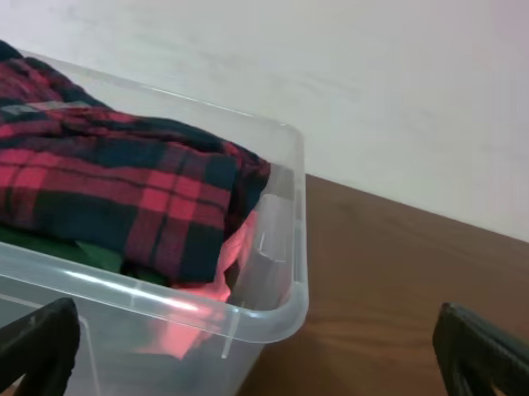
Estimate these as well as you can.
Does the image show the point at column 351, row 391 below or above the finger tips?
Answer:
Below.
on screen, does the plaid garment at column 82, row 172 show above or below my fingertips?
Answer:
Above.
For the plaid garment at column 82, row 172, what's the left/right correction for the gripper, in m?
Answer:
Left: 0.096 m.
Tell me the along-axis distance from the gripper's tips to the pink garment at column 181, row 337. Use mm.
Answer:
About 61 mm.
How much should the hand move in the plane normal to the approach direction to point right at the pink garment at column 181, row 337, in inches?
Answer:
Left: 1.4 in and down: 2.6 in.
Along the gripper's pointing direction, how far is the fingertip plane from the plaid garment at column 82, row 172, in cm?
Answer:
About 11.4 cm.
